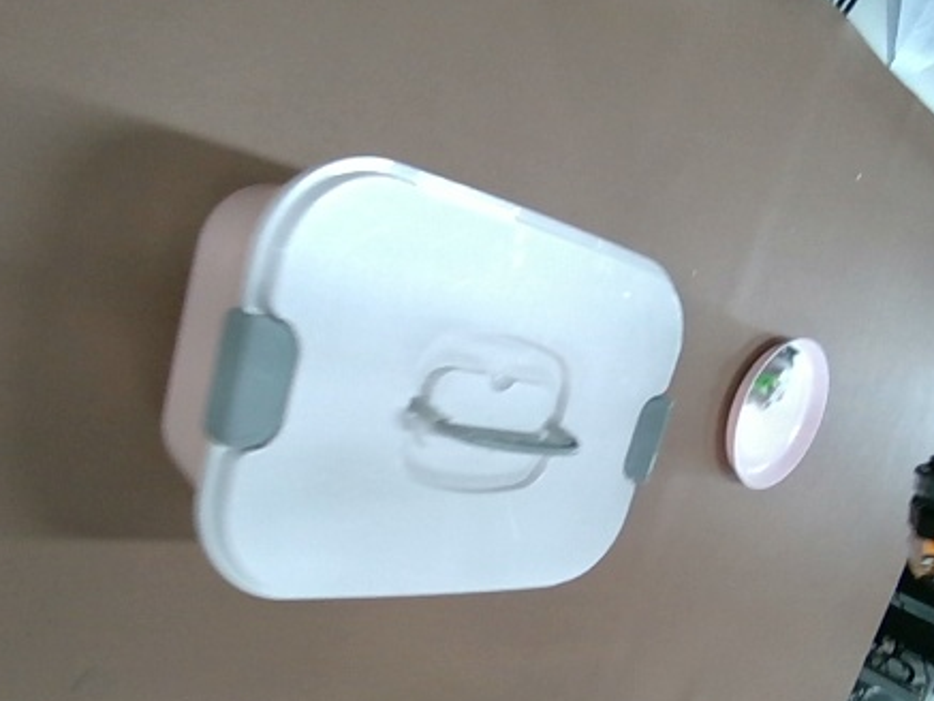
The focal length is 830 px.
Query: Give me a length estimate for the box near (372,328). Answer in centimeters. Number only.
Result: 34
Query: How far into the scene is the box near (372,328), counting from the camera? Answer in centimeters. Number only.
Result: 43
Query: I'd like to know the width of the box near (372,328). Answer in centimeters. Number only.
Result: 24
